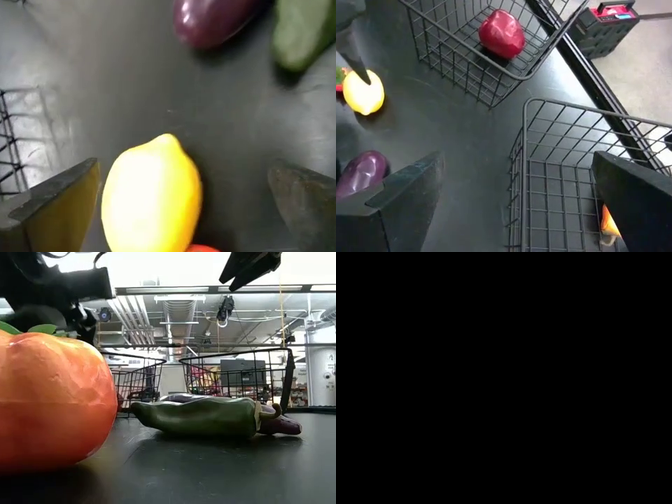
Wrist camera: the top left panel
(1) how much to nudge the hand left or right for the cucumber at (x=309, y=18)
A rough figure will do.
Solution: right by 2 inches
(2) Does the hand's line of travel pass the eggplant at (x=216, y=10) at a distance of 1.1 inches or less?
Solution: no
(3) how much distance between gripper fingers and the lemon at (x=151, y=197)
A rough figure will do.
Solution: 1 inch
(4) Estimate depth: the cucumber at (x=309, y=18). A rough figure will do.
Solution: 5 inches
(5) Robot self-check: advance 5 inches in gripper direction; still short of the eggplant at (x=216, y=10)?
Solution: no
